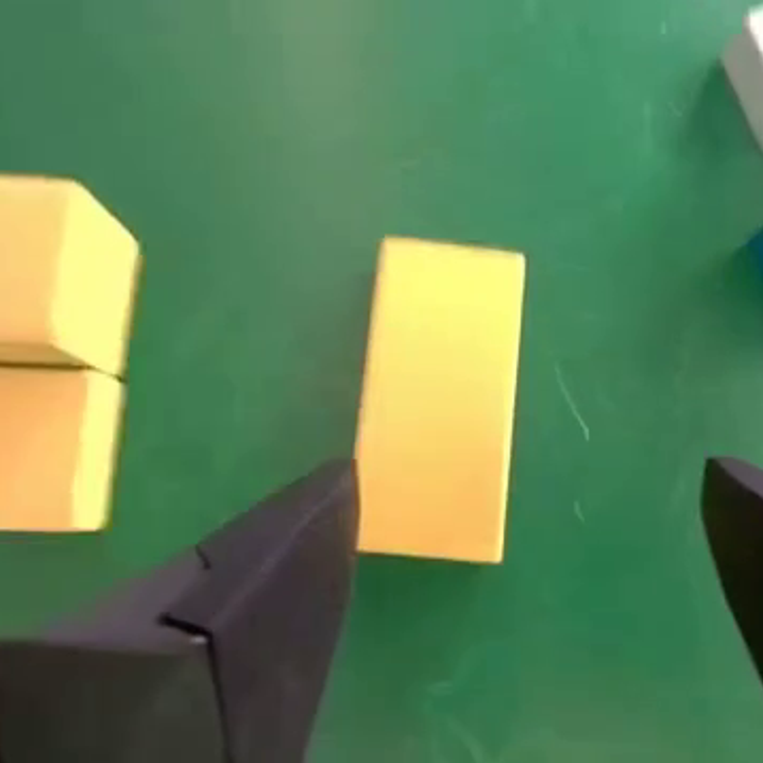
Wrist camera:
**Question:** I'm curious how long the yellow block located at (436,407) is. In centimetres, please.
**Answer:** 5.5

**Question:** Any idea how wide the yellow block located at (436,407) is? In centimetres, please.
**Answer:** 2.6

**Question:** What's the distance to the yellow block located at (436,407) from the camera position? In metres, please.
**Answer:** 0.121

